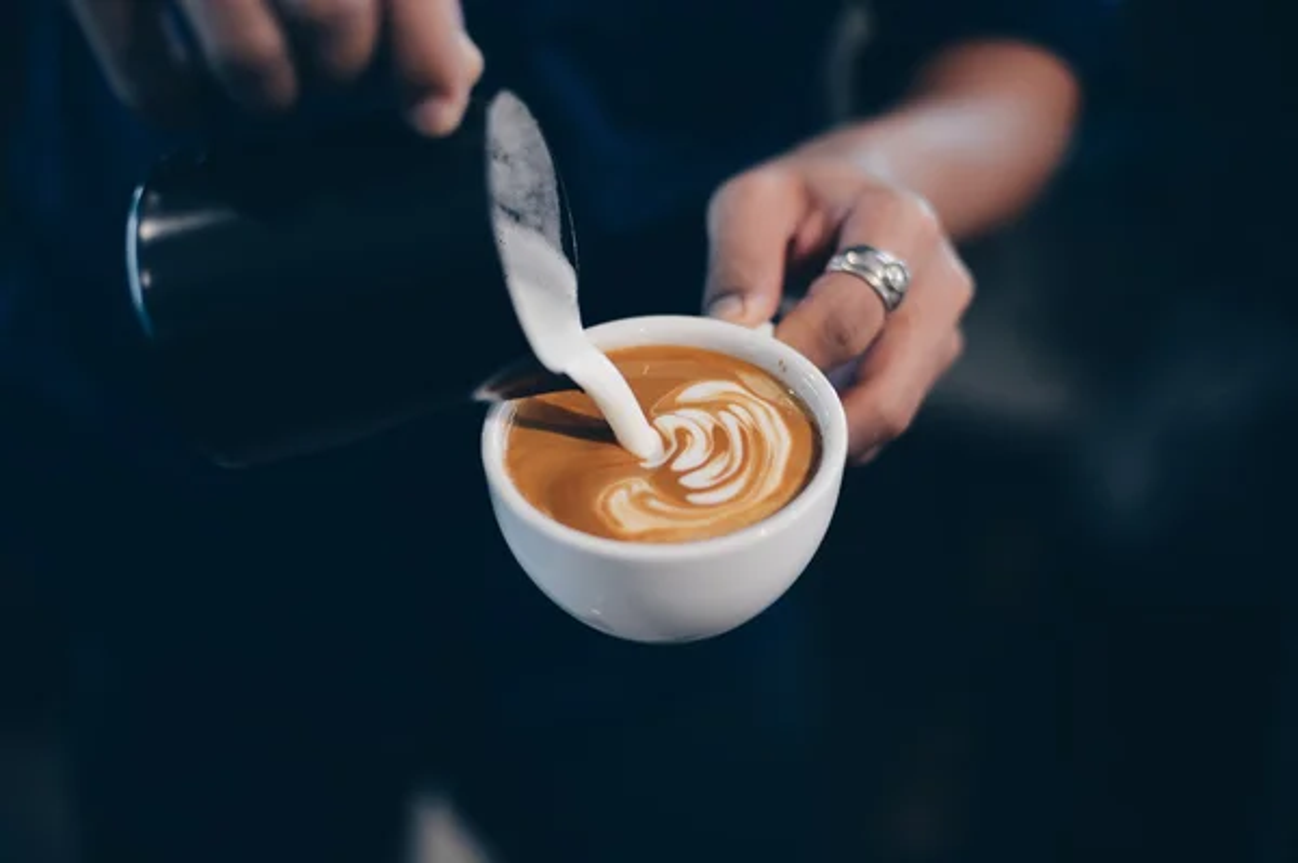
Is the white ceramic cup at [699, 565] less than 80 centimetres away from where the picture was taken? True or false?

true

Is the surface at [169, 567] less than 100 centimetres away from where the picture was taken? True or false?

true

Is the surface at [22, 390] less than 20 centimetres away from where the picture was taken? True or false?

false

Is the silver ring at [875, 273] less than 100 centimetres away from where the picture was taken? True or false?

true

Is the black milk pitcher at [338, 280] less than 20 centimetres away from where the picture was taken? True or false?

false

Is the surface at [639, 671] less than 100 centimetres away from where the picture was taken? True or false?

true

